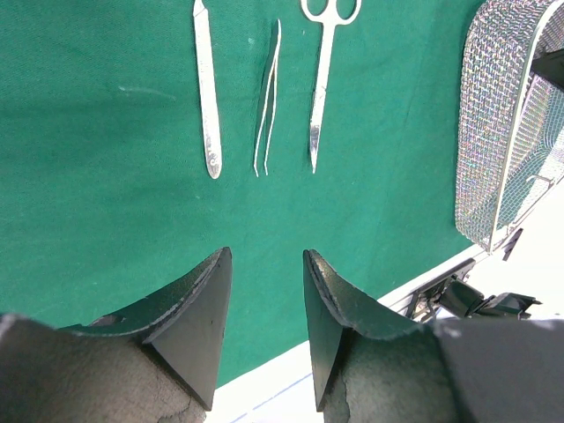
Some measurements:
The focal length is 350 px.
For the steel scissors at pixel 330,18 versus the tweezers at pixel 267,106, the item nearer the tool tip is the tweezers.
